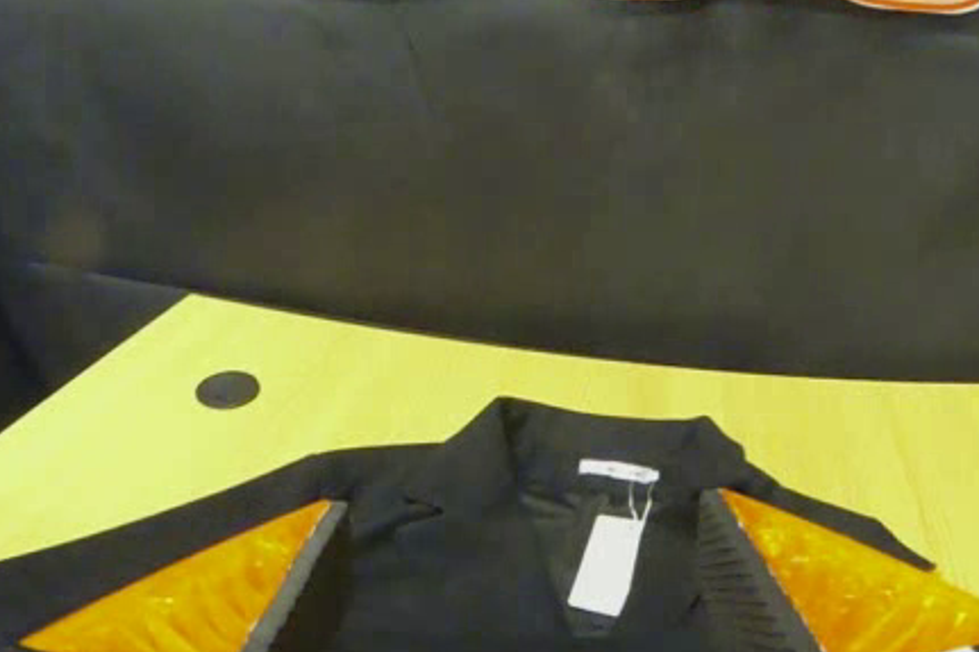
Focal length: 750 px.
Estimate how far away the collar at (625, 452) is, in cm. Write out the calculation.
Real size ~ 20.9 cm
Opposite edges: (430, 455), (741, 451)
Size in pixels = sqrt((741 - 430)**2 + (455 - 451)**2) = 311 px
Distance = focal length * real size / size in pixels = 750 * 20.9 / 311 = 50.4 cm
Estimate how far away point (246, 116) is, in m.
0.690
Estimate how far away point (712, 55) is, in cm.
56.8
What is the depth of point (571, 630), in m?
0.354
